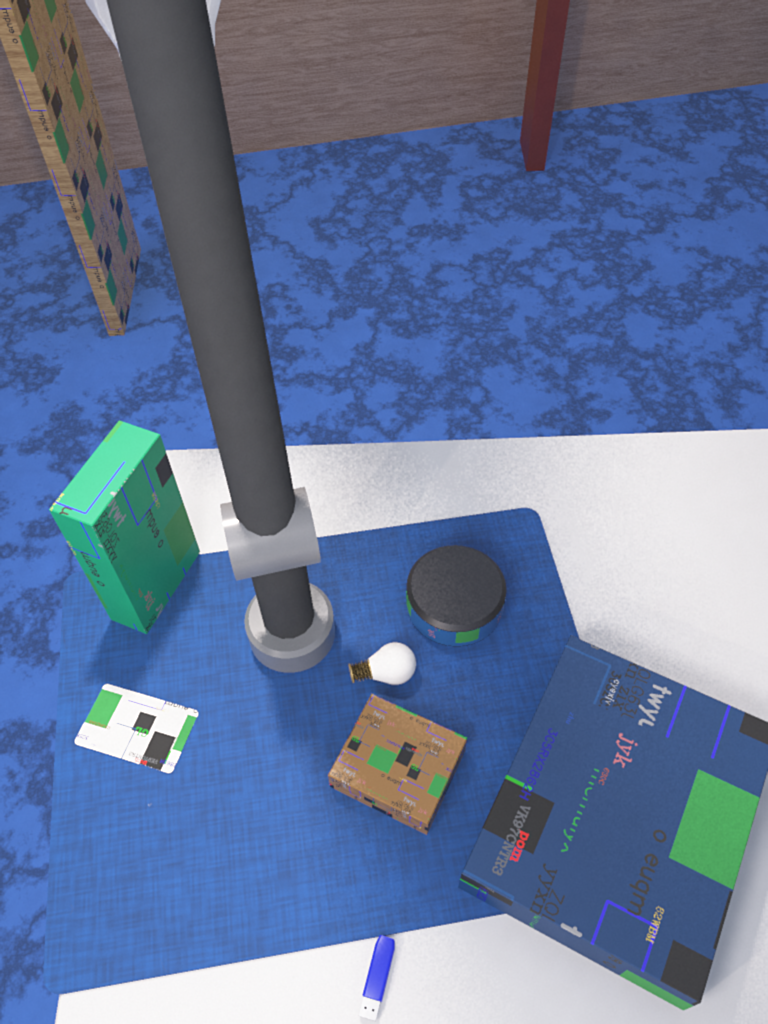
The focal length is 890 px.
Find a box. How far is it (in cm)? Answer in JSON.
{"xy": [128, 525], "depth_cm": 67.8}
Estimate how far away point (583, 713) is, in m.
0.674
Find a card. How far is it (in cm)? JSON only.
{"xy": [137, 728], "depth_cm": 71.8}
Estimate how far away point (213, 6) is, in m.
0.626
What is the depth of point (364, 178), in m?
2.716
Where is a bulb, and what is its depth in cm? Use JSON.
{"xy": [386, 665], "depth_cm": 71.4}
